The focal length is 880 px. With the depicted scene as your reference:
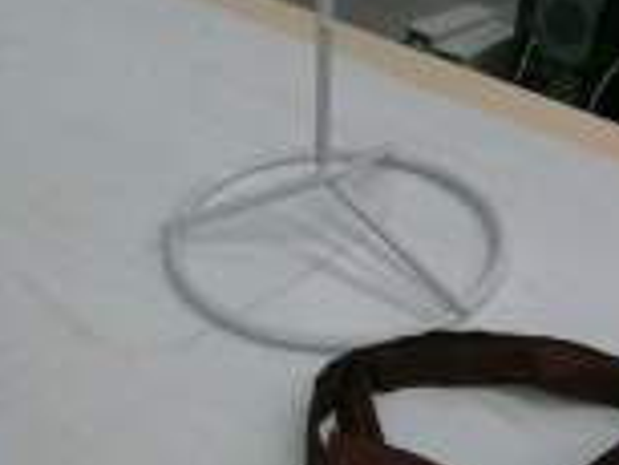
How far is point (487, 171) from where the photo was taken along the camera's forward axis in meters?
0.404

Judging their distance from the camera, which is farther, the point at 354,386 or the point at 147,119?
the point at 147,119

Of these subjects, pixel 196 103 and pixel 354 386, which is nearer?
pixel 354 386

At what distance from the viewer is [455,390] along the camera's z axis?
0.946 feet

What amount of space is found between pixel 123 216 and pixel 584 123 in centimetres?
26.1

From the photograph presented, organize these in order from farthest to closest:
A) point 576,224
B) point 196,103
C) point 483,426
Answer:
point 196,103
point 576,224
point 483,426

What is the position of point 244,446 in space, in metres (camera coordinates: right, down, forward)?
(-0.020, 0.066, 0.269)

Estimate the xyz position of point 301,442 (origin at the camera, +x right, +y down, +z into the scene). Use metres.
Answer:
(-0.002, 0.065, 0.270)

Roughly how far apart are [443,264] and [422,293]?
0.80 inches

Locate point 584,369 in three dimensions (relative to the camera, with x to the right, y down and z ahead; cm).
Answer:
(8.7, 4.4, 27.9)

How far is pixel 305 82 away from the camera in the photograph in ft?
1.582

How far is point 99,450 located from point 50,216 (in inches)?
5.45

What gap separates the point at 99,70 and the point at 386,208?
0.681ft

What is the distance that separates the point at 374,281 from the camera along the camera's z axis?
338mm

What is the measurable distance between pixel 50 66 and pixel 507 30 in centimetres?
151.1

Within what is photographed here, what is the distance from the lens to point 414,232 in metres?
0.366

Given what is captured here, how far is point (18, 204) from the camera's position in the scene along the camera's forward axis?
38.4 cm

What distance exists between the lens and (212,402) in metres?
0.284

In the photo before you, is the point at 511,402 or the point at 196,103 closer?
the point at 511,402

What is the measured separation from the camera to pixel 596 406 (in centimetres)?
28.2

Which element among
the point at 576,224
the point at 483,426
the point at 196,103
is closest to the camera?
the point at 483,426

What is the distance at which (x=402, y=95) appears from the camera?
470 mm

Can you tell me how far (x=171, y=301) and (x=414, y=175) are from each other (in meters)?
0.134
